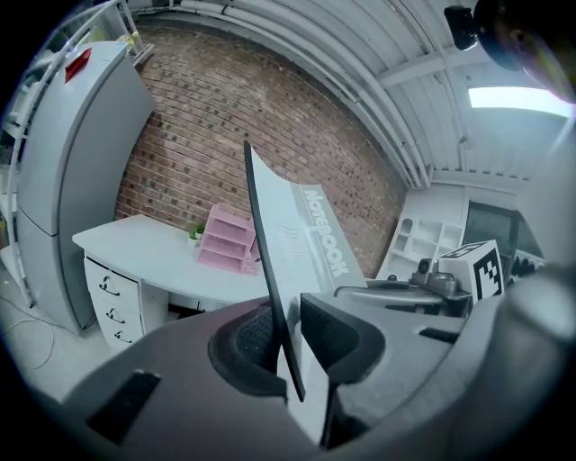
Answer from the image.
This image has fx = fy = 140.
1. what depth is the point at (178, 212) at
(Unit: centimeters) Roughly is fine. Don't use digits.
seventy-eight centimetres
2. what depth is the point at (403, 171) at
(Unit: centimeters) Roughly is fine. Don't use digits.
one hundred seventy-nine centimetres
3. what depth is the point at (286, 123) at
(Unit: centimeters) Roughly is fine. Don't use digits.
ninety-four centimetres
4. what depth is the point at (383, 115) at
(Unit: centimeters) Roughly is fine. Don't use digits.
one hundred one centimetres
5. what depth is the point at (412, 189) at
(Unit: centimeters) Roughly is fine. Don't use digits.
one hundred ninety-nine centimetres
